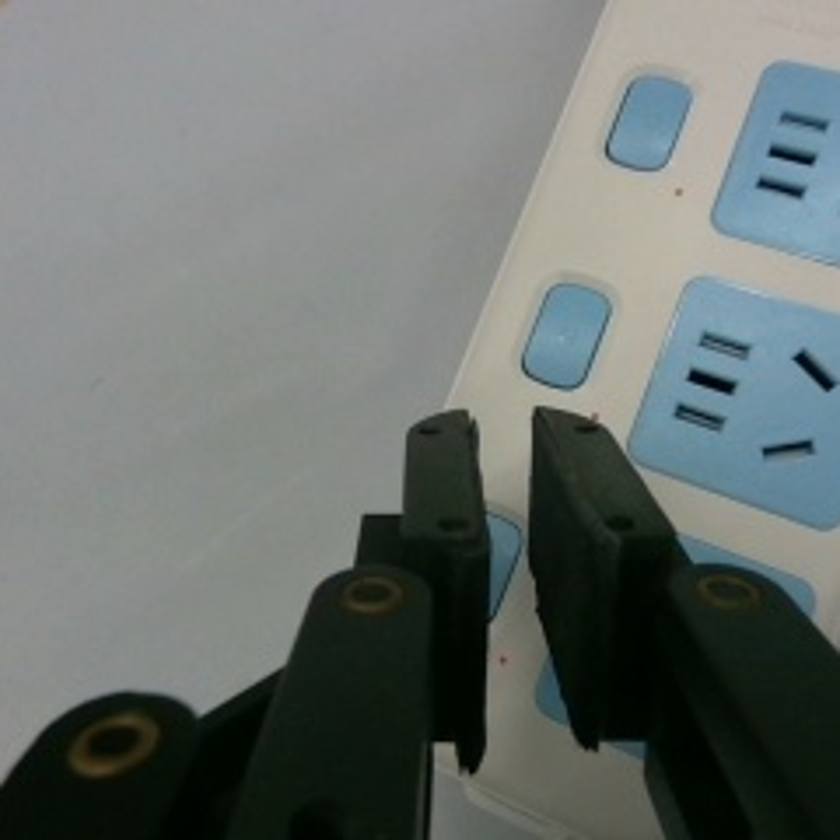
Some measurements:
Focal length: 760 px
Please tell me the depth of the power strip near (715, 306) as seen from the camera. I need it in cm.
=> Somewhere near 12.6 cm.
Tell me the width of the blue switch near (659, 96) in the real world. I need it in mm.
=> 11 mm
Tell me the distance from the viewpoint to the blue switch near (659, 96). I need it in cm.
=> That's 13.5 cm.
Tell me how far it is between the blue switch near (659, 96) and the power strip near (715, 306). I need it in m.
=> I'd say 0.041 m.
